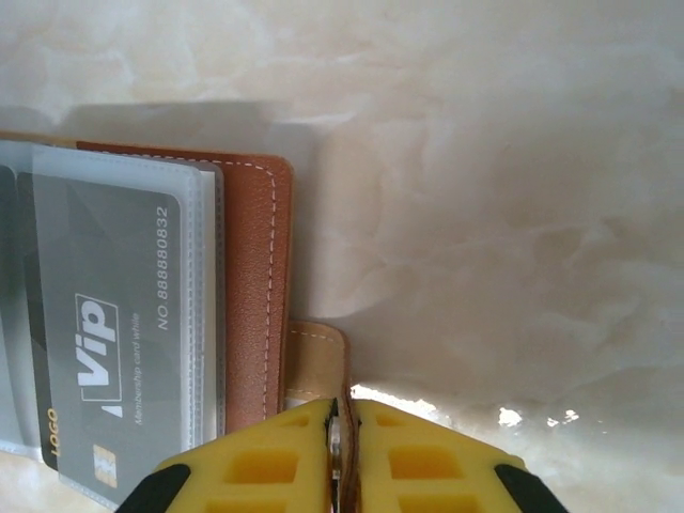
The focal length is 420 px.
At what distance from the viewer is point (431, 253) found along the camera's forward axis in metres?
0.097

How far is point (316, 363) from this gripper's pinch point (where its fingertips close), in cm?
1.8

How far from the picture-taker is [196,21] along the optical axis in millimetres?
101

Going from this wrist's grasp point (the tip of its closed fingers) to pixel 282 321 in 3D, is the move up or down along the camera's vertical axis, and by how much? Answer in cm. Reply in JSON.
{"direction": "up", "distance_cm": 2.1}

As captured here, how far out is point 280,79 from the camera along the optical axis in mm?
98

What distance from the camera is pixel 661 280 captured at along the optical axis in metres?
0.086

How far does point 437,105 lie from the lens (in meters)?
0.090

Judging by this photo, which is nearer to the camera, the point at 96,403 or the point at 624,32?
the point at 624,32

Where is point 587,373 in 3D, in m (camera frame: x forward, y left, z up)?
(0.093, -0.055, -0.025)

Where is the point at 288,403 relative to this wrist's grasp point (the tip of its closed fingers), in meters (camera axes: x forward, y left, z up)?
(0.018, 0.015, -0.002)

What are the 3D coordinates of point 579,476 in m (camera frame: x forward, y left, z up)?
(0.098, -0.056, -0.051)

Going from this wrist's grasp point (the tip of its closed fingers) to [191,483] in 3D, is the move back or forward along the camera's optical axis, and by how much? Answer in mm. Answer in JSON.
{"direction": "back", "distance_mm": 35}

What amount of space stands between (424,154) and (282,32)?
0.043m

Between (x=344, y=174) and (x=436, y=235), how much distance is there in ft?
0.084

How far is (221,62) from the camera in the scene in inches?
3.99

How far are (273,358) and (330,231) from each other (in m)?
0.033

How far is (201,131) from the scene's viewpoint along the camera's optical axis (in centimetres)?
10.6

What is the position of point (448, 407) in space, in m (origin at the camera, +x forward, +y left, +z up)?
(0.104, -0.026, -0.036)

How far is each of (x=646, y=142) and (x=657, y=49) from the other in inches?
0.66

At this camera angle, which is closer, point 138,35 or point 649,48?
point 649,48

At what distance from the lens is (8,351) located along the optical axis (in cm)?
11.9

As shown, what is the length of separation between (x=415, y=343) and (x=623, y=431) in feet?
0.164

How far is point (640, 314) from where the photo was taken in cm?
8.8

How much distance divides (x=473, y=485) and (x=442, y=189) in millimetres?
59

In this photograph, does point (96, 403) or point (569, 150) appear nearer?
point (569, 150)
